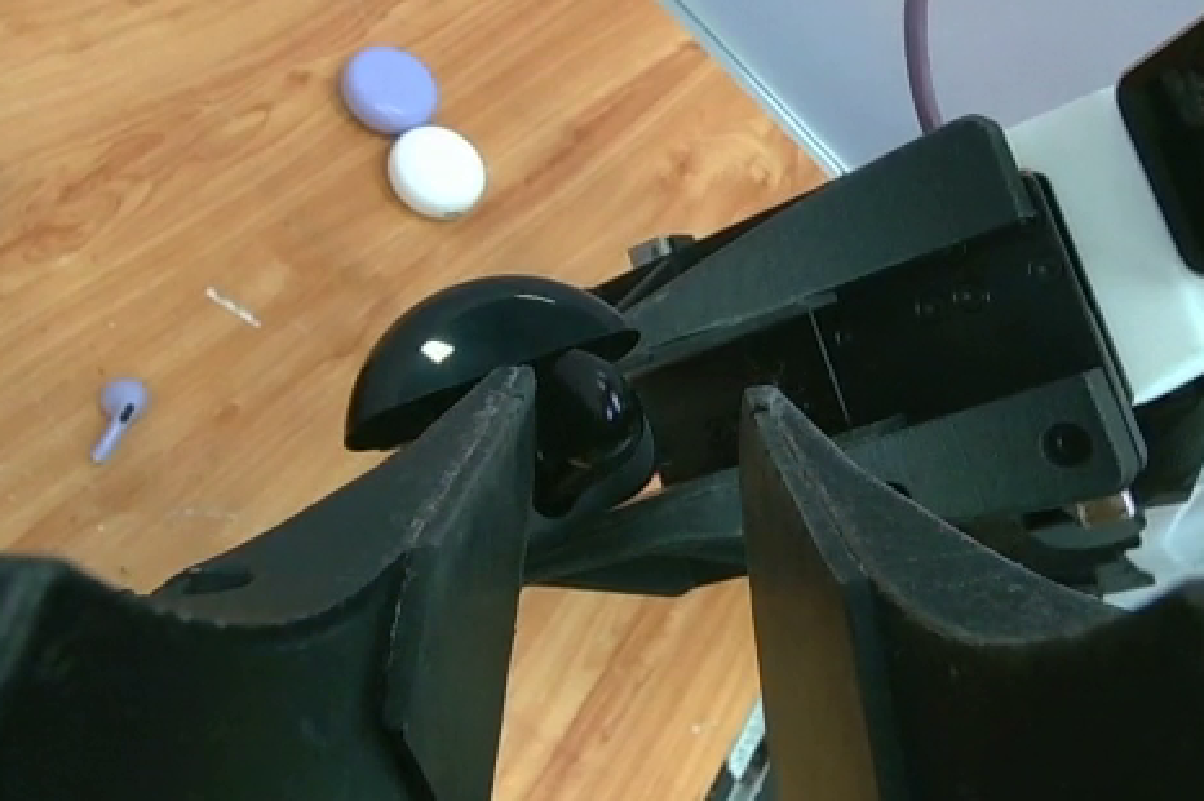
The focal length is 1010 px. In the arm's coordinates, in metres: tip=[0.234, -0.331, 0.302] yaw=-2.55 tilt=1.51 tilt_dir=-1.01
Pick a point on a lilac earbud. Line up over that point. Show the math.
Lilac earbud: pixel (127, 394)
Spot straight below the gripper: (612, 412)
Error right in the image: about -0.071 m
Error up in the image: about 0.109 m
Image right, in the arm's axes = (cos(yaw), sin(yaw)) = (cos(-2.55), sin(-2.55)) = (-0.830, -0.558)
Image up, in the arm's axes = (-sin(yaw), cos(yaw)) = (0.558, -0.830)
Move = error right * image right + error up * image up = -0.071 * (-0.830, -0.558) + 0.109 * (0.558, -0.830) = (0.120, -0.051) m
Goal = tip + move = (0.234, -0.331) + (0.120, -0.051) = (0.354, -0.382) m
Length of the move = sqrt(0.120^2 + (-0.051)^2) = 0.130 m
Lined up before the move (within 0.02 m)? 0.130 >= 0.02, so no
